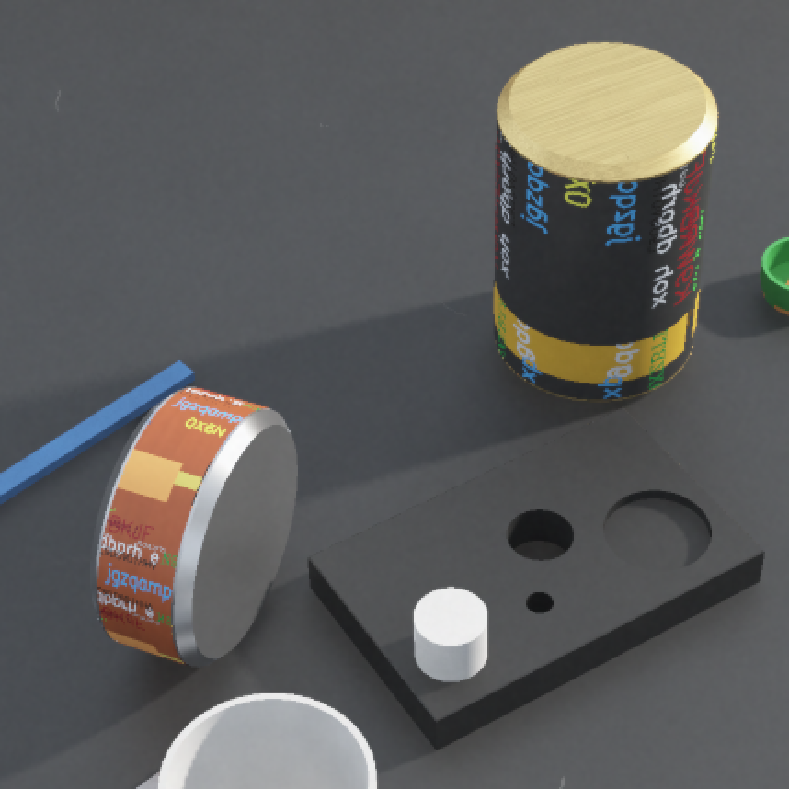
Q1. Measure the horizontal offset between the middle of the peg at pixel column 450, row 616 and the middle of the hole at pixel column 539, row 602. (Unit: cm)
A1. About 3.5 centimeters

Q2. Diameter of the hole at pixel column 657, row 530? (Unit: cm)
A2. About 3.6 centimeters

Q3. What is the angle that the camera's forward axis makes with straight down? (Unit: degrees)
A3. About 45°

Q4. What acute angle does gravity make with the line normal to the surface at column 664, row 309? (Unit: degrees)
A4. About 90°

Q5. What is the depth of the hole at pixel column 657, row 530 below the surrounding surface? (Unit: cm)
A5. About 0.4 centimeters

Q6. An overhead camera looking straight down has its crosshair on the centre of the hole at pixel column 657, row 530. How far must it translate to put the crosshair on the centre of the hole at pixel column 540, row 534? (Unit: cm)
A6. About 3.9 centimeters

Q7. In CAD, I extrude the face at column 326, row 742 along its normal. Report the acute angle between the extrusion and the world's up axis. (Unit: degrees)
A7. About 86°

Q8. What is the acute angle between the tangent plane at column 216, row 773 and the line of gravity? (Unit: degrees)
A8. About 11°

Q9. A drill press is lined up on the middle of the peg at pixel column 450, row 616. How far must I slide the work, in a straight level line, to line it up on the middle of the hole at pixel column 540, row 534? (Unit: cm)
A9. About 5.8 centimeters

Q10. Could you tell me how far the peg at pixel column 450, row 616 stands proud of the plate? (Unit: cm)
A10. About 1.8 centimeters

